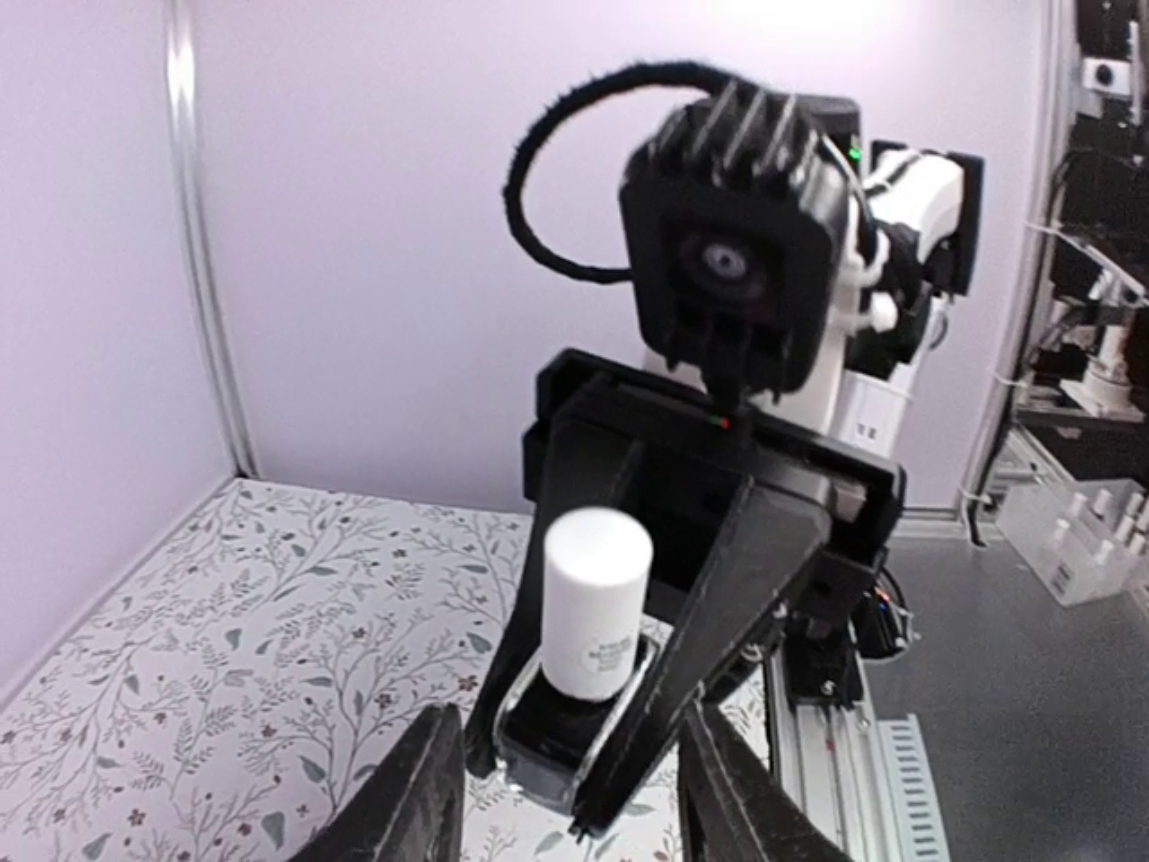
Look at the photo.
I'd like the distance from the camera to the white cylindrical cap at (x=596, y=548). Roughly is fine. 9 centimeters.
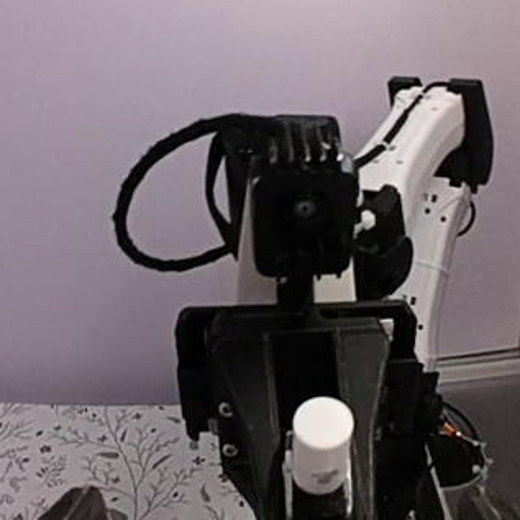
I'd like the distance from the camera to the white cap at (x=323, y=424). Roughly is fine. 14 centimeters.
